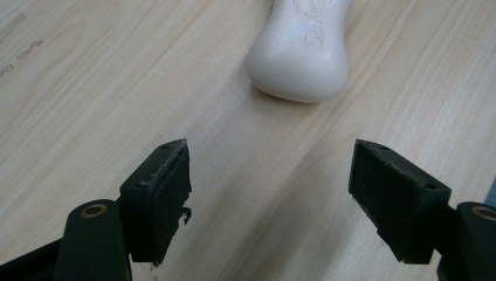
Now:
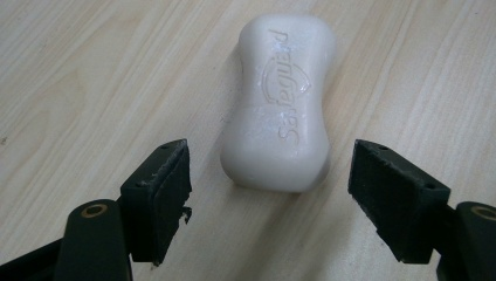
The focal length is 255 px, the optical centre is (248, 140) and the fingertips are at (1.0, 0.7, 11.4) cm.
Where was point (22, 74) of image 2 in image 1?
out of view
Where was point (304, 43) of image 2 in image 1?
out of view
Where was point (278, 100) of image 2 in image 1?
[307, 12]
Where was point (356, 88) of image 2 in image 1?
[374, 30]
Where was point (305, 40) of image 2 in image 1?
out of view
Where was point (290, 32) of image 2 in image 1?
out of view
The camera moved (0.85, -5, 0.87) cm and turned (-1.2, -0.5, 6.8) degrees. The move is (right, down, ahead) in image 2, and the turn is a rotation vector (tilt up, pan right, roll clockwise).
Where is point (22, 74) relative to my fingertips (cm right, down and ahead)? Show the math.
Same point in image 1: out of view, so can't triangulate
Depth ≈ 16.6 cm
Right of the camera = (x − centre x) × depth ÷ focal length = (22 − 248) × 16.6 ÷ 255 = -14.7 cm
Down from the camera = (y − centre y) × depth ÷ focal length = (74 − 140) × 16.6 ÷ 255 = -4.3 cm
From the fingertips = (right, down, depth) − fingertips = (-14.7, -4.3, 16.6) − (1.0, 0.7, 11.4) = (-15.7, -5.0, 5.2) cm
Would the fingertips close on that exact spot? no
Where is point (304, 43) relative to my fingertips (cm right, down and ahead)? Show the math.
Same point in image 1: out of view, so can't triangulate
Depth ≈ 12.1 cm
Right of the camera = (x − centre x) × depth ÷ focal length = (304 − 248) × 12.1 ÷ 255 = 2.7 cm
Down from the camera = (y − centre y) × depth ÷ focal length = (43 − 140) × 12.1 ÷ 255 = -4.6 cm
From the fingertips = (right, down, depth) − fingertips = (2.7, -4.6, 12.1) − (1.0, 0.7, 11.4) = (1.7, -5.3, 0.7) cm
Would the fingertips close on that exact spot? no
